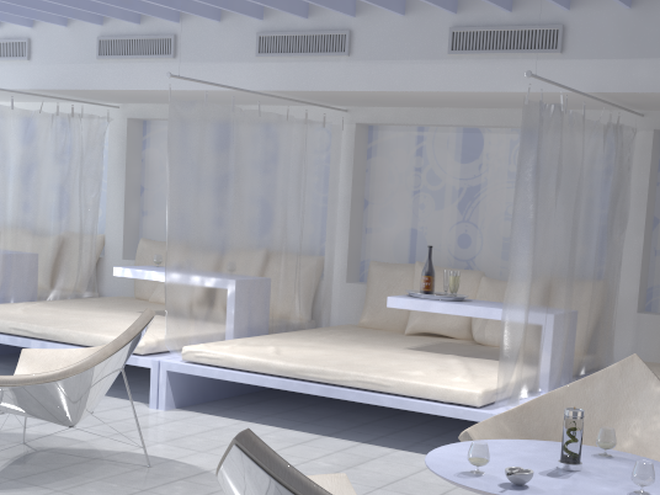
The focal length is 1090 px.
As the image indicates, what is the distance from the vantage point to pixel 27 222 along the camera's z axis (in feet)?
28.0

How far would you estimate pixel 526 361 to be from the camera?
221 inches

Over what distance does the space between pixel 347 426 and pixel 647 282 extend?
233 centimetres

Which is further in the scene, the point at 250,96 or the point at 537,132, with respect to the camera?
the point at 250,96

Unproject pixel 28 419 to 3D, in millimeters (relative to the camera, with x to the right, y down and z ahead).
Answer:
(-1673, 956, 6064)

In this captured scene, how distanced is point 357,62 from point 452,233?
1.61 meters

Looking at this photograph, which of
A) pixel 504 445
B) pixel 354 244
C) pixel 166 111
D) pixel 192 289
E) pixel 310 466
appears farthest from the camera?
pixel 166 111

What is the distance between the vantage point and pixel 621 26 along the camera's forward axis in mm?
6105

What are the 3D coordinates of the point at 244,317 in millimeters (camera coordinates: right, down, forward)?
(-563, 460, 7197)

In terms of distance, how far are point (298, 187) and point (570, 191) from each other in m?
2.37

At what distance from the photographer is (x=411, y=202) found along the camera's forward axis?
8.12 meters

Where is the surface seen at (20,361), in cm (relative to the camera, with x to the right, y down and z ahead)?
(-155, 57, 550)

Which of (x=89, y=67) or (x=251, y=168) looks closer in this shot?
(x=251, y=168)

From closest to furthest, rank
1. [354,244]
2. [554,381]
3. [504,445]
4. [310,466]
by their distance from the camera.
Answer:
[504,445] < [310,466] < [554,381] < [354,244]

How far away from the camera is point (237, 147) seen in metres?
7.04

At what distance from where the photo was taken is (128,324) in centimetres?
723

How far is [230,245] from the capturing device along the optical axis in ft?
23.3

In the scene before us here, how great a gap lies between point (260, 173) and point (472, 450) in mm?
4333

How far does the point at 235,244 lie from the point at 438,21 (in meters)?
1.89

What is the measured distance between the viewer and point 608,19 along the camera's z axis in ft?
20.1

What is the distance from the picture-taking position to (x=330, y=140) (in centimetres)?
803

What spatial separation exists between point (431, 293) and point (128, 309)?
263 cm
